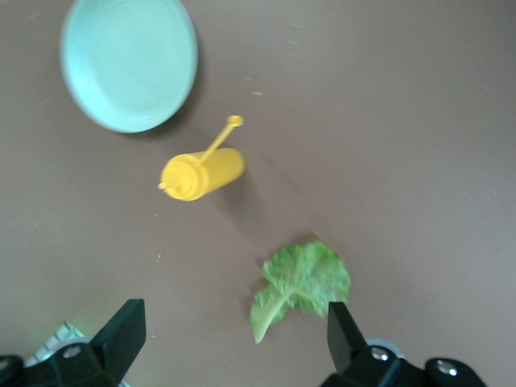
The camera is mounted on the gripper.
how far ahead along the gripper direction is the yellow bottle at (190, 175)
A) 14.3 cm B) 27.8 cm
A
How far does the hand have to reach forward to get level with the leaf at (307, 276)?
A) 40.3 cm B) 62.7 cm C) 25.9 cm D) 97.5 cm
C
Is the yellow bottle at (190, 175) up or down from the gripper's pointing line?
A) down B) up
B
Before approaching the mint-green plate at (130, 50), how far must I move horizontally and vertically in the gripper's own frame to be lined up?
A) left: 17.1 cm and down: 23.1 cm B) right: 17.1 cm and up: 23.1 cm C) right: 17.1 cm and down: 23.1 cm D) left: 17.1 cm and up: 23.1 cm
D
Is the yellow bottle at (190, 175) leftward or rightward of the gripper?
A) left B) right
A
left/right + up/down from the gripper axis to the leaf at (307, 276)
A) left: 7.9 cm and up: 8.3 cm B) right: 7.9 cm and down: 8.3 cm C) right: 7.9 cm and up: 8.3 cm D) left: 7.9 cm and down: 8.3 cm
B
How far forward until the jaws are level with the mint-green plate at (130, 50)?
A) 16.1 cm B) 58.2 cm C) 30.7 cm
C
